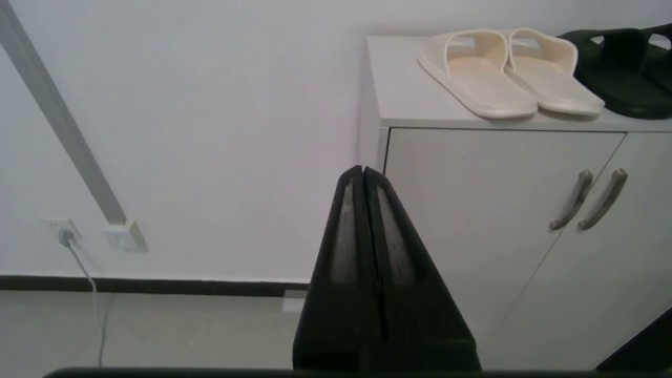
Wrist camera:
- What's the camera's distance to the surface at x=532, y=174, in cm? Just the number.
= 33.0
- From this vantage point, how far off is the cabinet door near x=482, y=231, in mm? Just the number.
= 381
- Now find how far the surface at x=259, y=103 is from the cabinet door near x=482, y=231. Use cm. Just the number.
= 37.2
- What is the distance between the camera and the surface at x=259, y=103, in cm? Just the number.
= 54.0
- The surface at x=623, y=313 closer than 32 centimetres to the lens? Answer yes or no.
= no
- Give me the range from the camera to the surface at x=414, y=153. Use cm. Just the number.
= 30.9
